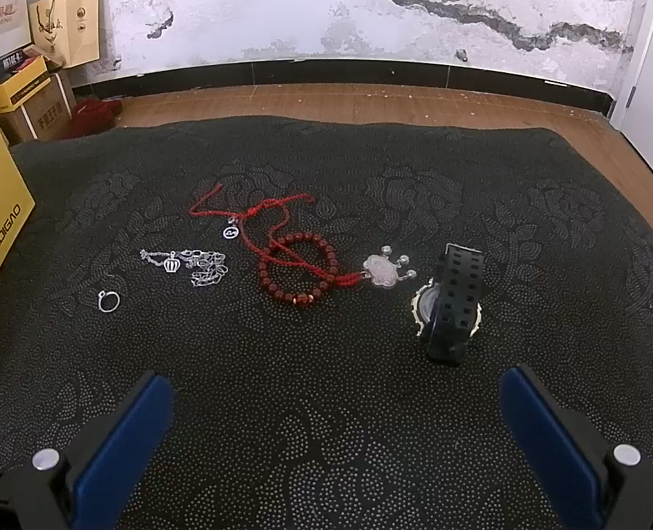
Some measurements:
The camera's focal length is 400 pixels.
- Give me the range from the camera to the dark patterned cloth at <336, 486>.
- 19.8 cm.
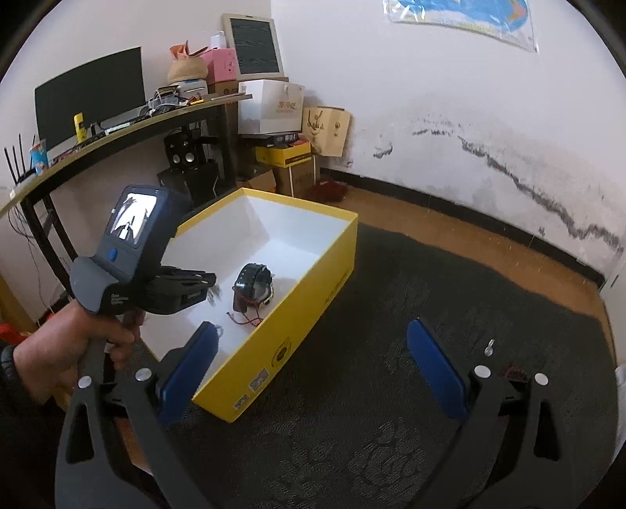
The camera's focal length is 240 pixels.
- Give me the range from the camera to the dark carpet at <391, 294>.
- 36.6 cm.
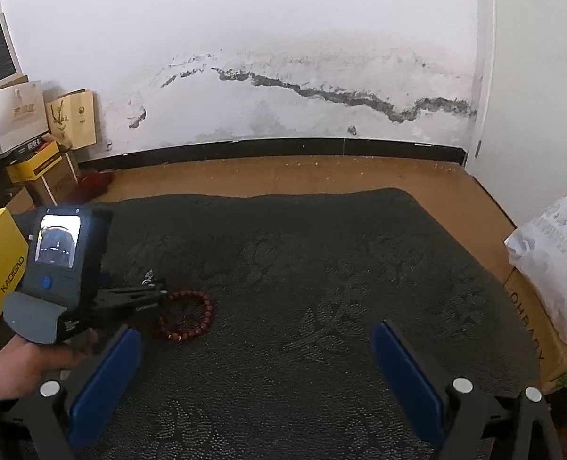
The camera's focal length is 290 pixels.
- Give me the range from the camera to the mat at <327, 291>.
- 31.1 cm.
